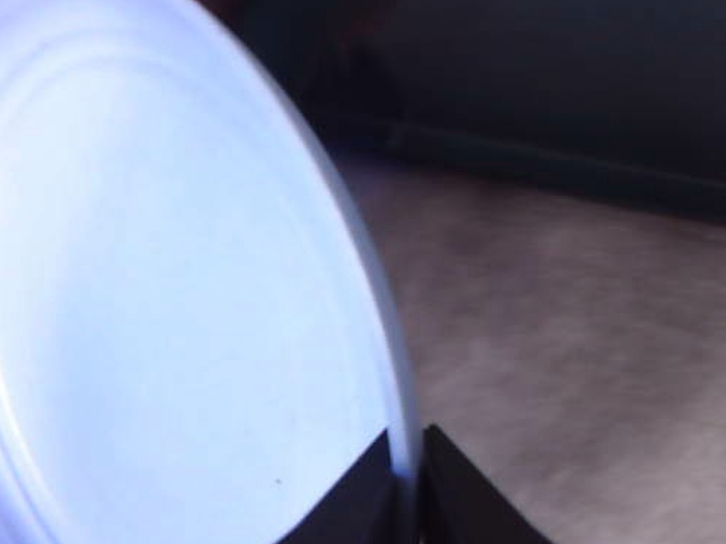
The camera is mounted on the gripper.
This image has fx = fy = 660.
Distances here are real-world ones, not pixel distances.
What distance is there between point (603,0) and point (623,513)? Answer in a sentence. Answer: The real-world distance between point (603,0) and point (623,513) is approximately 6.3 inches.
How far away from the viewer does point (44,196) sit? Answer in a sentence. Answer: The distance between the lens and point (44,196) is 7.4 inches.
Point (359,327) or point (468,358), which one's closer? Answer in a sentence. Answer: Between point (468,358) and point (359,327), the one that comes first in depth is point (359,327).
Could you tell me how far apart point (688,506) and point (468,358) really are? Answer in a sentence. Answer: Point (688,506) and point (468,358) sit about 3.1 inches from each other.
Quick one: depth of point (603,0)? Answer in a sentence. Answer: Looking through the camera, point (603,0) is about 8.3 inches away.
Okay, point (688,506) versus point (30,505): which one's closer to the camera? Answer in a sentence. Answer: Looking at point (688,506) and point (30,505), the camera sits closer to point (688,506).
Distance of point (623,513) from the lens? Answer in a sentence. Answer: The image puts point (623,513) at a depth of 7.5 inches.
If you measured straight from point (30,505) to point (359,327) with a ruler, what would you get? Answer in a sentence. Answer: The Euclidean distance from point (30,505) to point (359,327) measures 5.6 inches.
